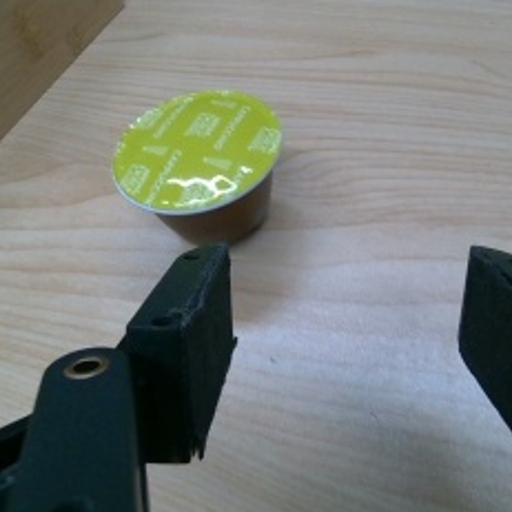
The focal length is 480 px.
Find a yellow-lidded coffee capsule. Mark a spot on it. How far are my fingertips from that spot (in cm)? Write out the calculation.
Where the fingertips would meet: at (344, 302), depth ≈ 11.2 cm
Yellow-lidded coffee capsule: at (198, 149), depth ≈ 14.3 cm
Forward = object depth − fingertip depth = 14.3 − 11.2 = 3.1 cm
Right of the fingertips ≈ -4.1 cm
Down from the fingertips ≈ -4.3 cm
Distance = √(forward² + right² + down²) = √(3.1² + (-4.1)² + (-4.3)²) = 6.7 cm
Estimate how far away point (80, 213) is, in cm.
18.6
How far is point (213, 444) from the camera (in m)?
0.133
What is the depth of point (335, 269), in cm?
16.0
